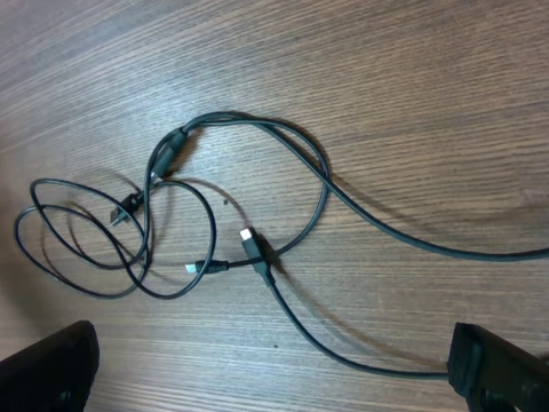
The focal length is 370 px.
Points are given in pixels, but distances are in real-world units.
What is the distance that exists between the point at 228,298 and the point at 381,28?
7.83 inches

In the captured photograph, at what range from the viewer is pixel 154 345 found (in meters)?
0.312

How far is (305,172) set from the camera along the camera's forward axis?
0.224 meters

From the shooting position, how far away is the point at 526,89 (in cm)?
17.1

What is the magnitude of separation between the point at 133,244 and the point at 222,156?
0.112 metres

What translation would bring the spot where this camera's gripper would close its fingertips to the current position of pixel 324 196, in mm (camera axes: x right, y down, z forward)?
(28, -40, 126)

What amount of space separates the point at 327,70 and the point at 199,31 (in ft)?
0.285

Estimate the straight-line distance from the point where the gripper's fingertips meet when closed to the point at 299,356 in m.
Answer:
0.177

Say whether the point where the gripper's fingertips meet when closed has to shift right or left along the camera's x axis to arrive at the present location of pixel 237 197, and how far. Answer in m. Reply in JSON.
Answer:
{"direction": "left", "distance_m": 0.026}

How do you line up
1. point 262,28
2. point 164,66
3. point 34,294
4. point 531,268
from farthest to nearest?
point 34,294 > point 164,66 > point 262,28 > point 531,268

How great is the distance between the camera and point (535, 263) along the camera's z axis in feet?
0.611

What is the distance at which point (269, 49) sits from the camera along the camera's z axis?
21.6 centimetres

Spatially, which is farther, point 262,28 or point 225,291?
point 225,291

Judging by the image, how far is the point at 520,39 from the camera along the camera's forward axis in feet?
0.550

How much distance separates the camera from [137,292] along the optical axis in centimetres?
30.6

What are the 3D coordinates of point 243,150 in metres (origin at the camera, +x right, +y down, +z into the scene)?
(-0.020, -0.035, 0.238)

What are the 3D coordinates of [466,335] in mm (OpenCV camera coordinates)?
(46, 31, 89)

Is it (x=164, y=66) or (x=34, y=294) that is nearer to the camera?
(x=164, y=66)

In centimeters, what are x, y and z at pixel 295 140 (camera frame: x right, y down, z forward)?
(1.3, -3.9, 22.2)

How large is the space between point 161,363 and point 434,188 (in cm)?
25.8

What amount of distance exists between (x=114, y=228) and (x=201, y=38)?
163 mm

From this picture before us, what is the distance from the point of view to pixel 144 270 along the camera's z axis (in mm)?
295

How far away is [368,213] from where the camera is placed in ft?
0.688

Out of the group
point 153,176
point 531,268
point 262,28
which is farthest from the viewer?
point 153,176

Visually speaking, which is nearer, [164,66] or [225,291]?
[164,66]

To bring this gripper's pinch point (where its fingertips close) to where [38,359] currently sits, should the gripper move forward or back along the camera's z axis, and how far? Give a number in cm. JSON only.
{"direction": "back", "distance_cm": 2.3}

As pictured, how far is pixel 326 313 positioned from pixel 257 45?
17.1cm
